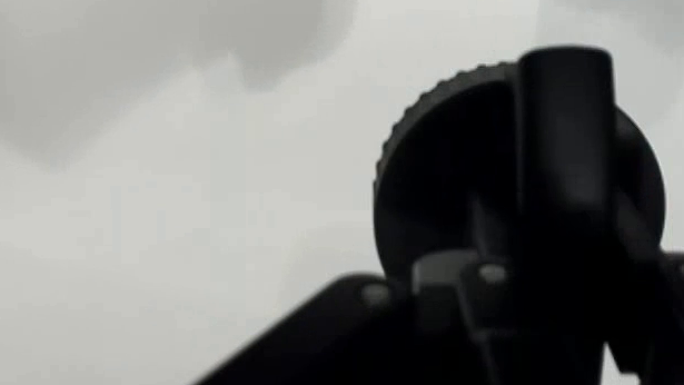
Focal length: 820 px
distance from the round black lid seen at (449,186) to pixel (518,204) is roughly 0.037 meters
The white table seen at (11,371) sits 0.555 meters from the camera.
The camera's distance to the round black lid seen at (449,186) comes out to 0.187 meters.
